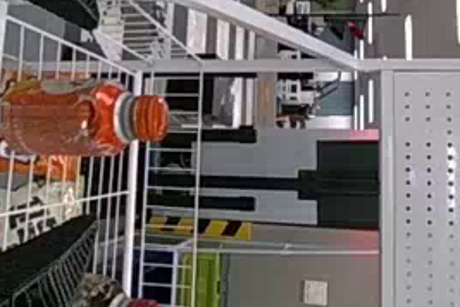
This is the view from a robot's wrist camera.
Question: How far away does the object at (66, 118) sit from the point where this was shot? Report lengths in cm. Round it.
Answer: 28 centimeters

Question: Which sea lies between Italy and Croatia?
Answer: The Adriatic Sea lies between Italy and Croatia.

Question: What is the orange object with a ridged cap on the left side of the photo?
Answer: It is a plastic drink bottle.

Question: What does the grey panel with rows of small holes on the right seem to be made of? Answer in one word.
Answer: Metal

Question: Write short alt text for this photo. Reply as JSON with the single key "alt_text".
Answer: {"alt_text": "A sideways view of a drink bottle beside white wire racks, with a perforated panel and an indoor space behind."}

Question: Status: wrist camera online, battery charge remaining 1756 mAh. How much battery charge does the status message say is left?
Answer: 1756 mAh

